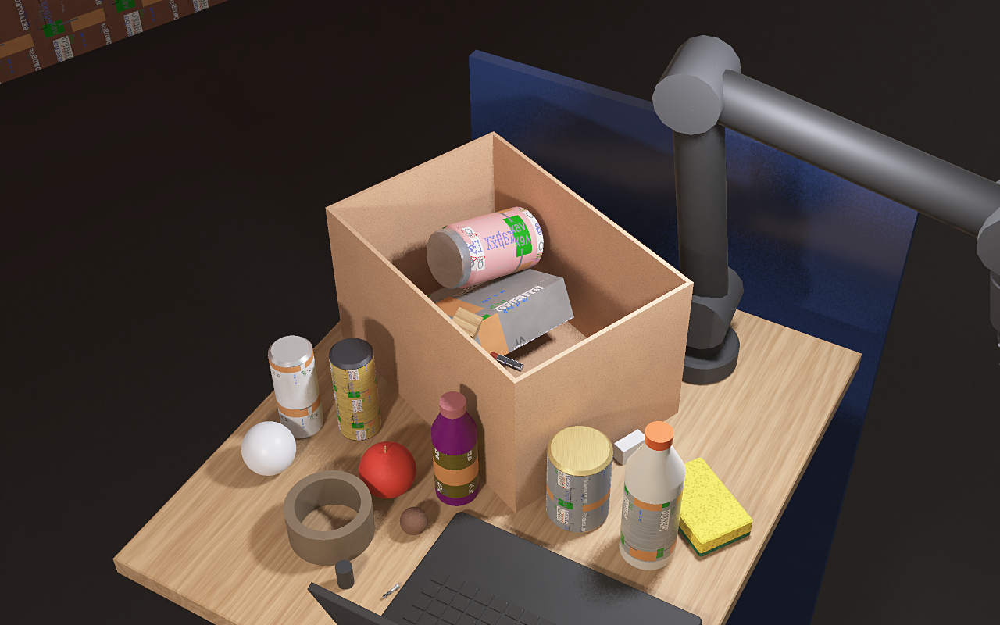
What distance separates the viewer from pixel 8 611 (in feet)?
8.200

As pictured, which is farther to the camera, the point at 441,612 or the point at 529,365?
the point at 529,365

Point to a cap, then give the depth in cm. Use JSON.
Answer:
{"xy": [344, 574], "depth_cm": 144.2}

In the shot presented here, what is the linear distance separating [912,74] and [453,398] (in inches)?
109.43

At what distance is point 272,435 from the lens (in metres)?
1.546

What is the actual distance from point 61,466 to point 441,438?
61.44 inches

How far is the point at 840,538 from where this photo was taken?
260.0 cm

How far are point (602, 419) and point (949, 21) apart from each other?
2.968 metres

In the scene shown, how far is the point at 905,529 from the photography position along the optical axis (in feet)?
8.580

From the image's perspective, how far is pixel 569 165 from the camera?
190.8 cm

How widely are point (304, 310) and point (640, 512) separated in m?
1.818

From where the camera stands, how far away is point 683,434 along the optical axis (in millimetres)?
1623

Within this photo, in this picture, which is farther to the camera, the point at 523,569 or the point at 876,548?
the point at 876,548

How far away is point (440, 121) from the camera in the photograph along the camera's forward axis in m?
3.669

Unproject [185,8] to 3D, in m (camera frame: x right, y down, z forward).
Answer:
(-0.985, -0.951, 4.093)

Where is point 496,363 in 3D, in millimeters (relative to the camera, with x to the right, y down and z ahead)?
(-4, 55, 1408)

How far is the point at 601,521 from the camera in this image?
151.4 centimetres

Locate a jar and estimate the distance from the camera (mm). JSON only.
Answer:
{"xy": [484, 248], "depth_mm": 1630}

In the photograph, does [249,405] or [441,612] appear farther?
[249,405]
